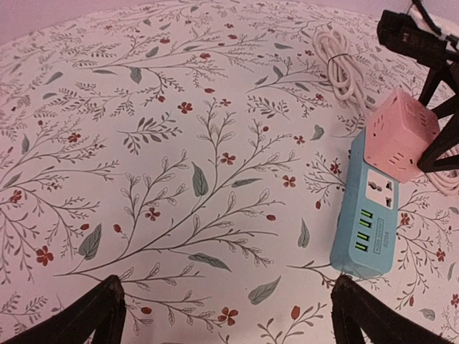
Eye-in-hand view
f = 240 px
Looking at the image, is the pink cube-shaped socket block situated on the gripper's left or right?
right
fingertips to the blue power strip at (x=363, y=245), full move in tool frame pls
right: 11.0 cm; down: 4.2 cm; forward: 6.7 cm
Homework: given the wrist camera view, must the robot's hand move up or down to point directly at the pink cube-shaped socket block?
up
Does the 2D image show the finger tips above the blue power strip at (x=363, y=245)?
no
